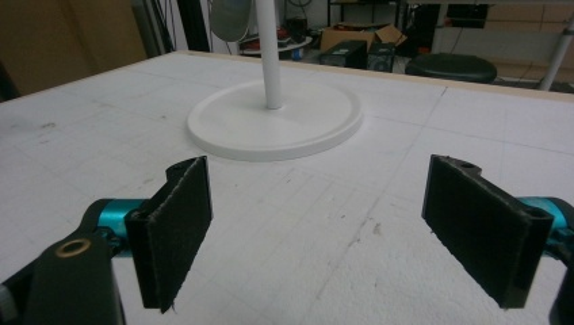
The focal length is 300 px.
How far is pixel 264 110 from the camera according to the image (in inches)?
13.87

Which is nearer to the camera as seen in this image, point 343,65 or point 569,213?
point 569,213

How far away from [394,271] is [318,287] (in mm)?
46

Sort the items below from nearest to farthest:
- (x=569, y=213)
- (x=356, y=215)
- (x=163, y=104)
(x=569, y=213), (x=356, y=215), (x=163, y=104)

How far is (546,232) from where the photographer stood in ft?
0.203

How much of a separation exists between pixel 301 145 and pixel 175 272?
213mm

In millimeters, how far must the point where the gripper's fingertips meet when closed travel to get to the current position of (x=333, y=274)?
88

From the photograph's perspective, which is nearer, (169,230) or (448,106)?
(169,230)

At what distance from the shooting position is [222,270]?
0.595 feet

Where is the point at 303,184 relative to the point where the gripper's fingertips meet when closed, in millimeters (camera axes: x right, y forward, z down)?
(5, 133, 12)

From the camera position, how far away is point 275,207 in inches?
8.85

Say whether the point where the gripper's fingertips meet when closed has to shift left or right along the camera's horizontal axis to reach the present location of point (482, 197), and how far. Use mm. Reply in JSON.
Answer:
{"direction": "right", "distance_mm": 41}

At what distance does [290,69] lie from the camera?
0.518 m

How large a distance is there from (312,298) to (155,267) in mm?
118

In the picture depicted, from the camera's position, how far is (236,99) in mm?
385

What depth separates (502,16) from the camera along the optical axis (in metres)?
1.847

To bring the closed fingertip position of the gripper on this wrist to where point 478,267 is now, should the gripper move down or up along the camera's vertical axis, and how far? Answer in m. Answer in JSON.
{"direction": "down", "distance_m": 0.021}

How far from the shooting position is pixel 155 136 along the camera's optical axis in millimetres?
340

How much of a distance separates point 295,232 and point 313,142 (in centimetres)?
10.5

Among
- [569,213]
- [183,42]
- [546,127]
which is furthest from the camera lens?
[183,42]

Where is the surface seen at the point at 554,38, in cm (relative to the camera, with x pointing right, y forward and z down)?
(136.6, 149.5, -63.0)

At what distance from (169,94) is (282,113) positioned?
219 millimetres

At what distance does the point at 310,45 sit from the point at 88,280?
11.314ft

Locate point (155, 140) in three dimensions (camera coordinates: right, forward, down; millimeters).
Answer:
(-149, 332, -25)

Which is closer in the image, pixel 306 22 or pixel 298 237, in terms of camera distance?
pixel 298 237

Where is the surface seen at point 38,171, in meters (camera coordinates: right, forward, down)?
(-0.249, 0.293, 0.009)

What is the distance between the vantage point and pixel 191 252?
0.084 m
